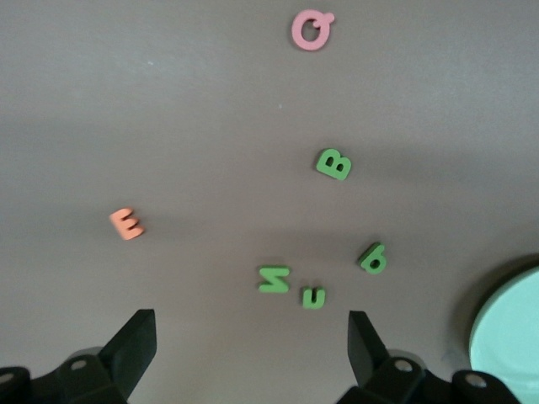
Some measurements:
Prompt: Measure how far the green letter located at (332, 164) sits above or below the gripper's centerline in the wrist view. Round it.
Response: Up 9cm

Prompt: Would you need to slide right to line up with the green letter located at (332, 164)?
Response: Yes

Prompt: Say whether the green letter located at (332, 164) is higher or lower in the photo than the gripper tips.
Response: Higher

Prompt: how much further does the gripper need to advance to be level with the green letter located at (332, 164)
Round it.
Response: 16cm

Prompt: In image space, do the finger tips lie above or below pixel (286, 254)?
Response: Below

